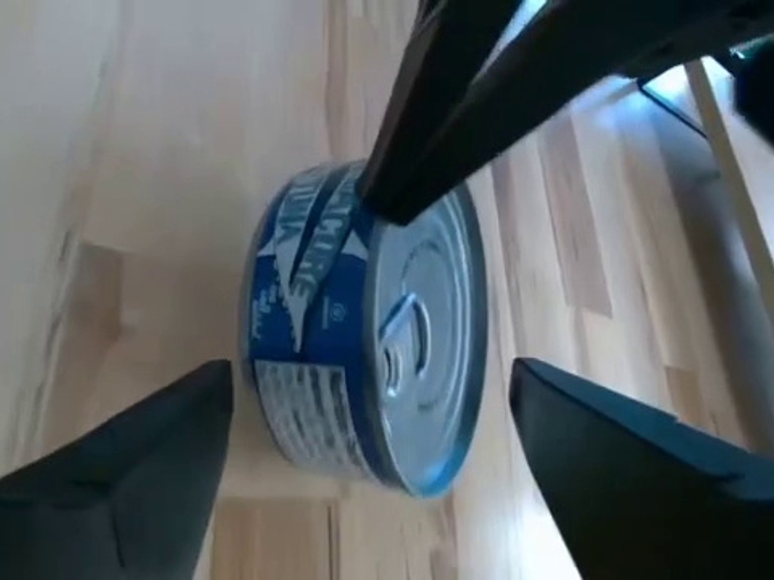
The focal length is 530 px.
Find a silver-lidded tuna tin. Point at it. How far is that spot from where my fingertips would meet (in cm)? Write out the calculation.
Where the fingertips would meet: pixel (378, 380), depth ≈ 10.9 cm
Silver-lidded tuna tin: pixel (363, 314), depth ≈ 9.7 cm
Ahead = object depth - fingertip depth = 9.7 - 10.9 = -1.2 cm
Right of the fingertips ≈ -0.4 cm
Down from the fingertips ≈ -1.4 cm
Total distance = sqrt(ahead^2 + right^2 + down^2) = sqrt((-1.2)^2 + (-0.4)^2 + (-1.4)^2) = 1.9 cm
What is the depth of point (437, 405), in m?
0.13
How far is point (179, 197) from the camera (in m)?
0.16
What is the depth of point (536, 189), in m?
0.28
